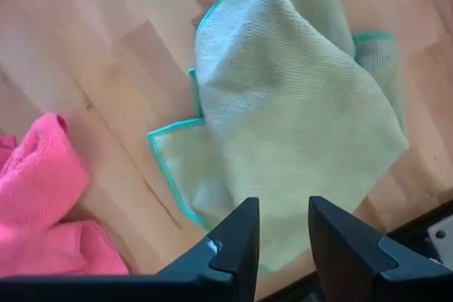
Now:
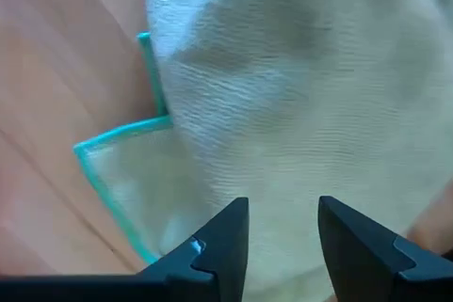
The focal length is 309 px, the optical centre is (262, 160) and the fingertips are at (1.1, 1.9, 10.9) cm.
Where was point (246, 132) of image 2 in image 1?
[247, 129]
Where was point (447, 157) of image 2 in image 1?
[382, 152]
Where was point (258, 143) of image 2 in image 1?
[252, 134]
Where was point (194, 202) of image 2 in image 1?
[216, 174]
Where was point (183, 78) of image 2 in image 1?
[211, 95]
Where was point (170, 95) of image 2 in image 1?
[204, 105]
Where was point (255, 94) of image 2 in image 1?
[250, 105]
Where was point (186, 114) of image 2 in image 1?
[212, 116]
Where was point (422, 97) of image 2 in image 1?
[354, 112]
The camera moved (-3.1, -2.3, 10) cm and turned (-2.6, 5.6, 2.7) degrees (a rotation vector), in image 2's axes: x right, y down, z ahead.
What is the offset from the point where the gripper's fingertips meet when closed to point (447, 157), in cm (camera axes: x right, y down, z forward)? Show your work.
In image 1: (382, 152)
Lens distortion: small
Corrected for the turn = (382, 152) rotated by (2.6, -5.6, -2.7) degrees = (348, 134)
Disparity in x = 348 - 447 = -99 px
Pixels from centre = 348 - 262 = 86 px
Depth = (focal length · move right - pixels from centre · move ahead) / disparity = (309 · (-3.1) - 86 · 10) / (-99) = (-957.9 - 860) / (-99) = -1817.9 / (-99) = 18.4 cm
Right of the camera ≈ 11.2 cm
Down from the camera ≈ -0.2 cm
From the fingertips = (right, down, depth) - fingertips = (11.2, -0.2, 18.4) - (1.1, 1.9, 10.9) = (10.1, -2.1, 7.5) cm
Is that point where the fingertips would close? no
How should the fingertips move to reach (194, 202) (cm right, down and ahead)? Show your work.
In image 1: (216, 174)
Lens distortion: small
Corrected for the turn = (216, 174) rotated by (2.6, -5.6, -2.7) degrees = (185, 163)
Disparity in y = 163 - 202 = -39 px
Pixels from centre = 163 - 160 = 3 px
Depth = (focal length · move down - pixels from centre · move ahead) / disparity = (309 · (-2.3) - 3 · 10) / (-39) = (-710.7 - 30) / (-39) = -740.7 / (-39) = 19.0 cm
Right of the camera = (x - centre x) · depth / focal length = (194 - 262) · 19.0 / 309 = -4.2 cm
Down from the camera = (y - centre y) · depth / focal length = (202 - 160) · 19.0 / 309 = 2.6 cm
From the fingertips = (right, down, depth) - fingertips = (-4.2, 2.6, 19.0) - (1.1, 1.9, 10.9) = (-5.3, 0.7, 8.1) cm
Is that point where the fingertips would close? no
